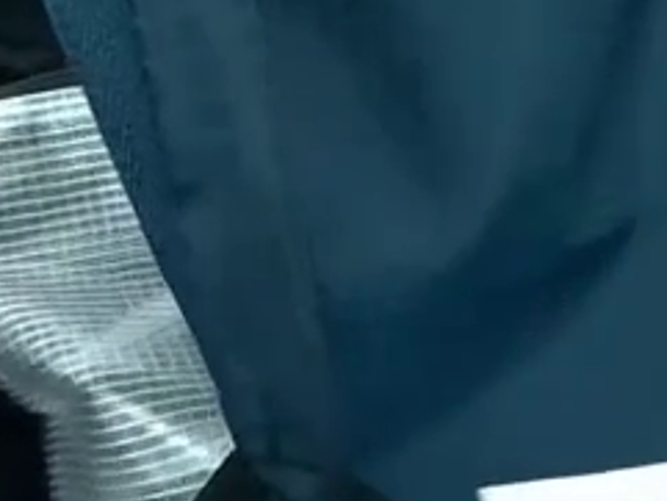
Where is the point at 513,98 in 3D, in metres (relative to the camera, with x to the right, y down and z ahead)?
(0.034, -0.029, 0.185)

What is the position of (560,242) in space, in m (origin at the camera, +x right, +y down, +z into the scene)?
(0.044, -0.001, 0.187)

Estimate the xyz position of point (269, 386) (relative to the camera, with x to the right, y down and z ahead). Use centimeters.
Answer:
(-0.7, 1.4, 9.5)

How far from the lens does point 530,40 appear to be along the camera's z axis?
0.189 m

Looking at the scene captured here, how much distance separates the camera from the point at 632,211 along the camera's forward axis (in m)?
0.194

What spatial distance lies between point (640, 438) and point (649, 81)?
7.7 centimetres

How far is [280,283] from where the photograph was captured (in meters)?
0.096

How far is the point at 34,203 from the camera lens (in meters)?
0.147

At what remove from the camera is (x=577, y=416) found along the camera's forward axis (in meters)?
0.175

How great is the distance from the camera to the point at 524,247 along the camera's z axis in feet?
0.600

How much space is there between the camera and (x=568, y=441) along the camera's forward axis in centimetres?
17.3

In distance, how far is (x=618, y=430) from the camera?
17.5 cm

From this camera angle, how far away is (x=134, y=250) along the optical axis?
14.6cm
